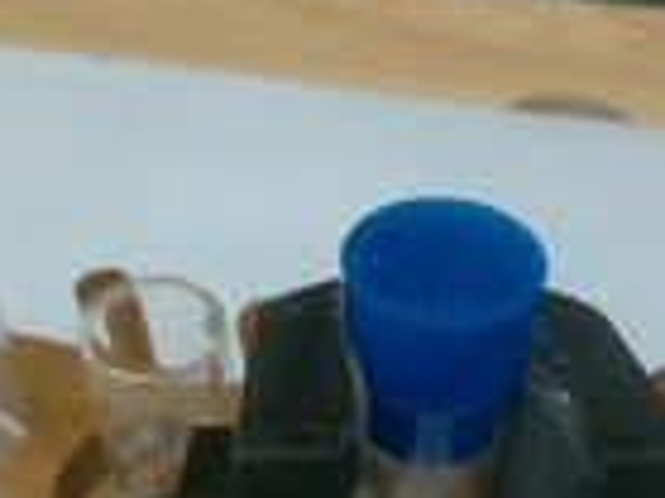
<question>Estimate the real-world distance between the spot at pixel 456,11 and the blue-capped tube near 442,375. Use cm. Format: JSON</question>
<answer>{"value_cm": 33.3}</answer>
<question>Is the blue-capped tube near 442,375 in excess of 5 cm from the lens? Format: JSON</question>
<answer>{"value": true}</answer>
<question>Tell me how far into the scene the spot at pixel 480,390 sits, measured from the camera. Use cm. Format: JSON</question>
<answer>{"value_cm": 7.6}</answer>
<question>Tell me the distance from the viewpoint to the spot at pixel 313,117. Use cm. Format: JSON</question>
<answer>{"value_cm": 31.6}</answer>
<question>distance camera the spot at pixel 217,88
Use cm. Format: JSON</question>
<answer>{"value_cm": 33.2}</answer>
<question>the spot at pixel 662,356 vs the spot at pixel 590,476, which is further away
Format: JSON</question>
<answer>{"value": "spot at pixel 662,356"}</answer>
